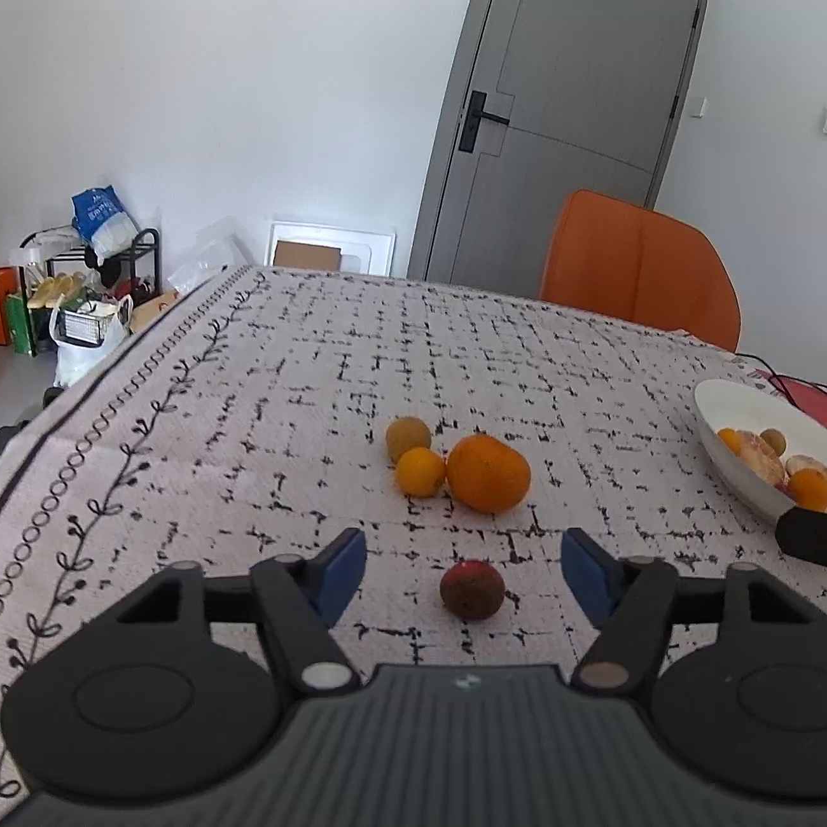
(1) Suppose a haze effect is added that grows stronger toward the top of the picture; which of the dark red round fruit near 472,590 or the tan-brown round fruit near 408,432 looks hazier?
Solution: The tan-brown round fruit
(2) Tearing strips off a print of this image starting at its top, which of the tan-brown round fruit near 408,432 or the dark red round fruit near 472,590 is torn away first?
Solution: The tan-brown round fruit
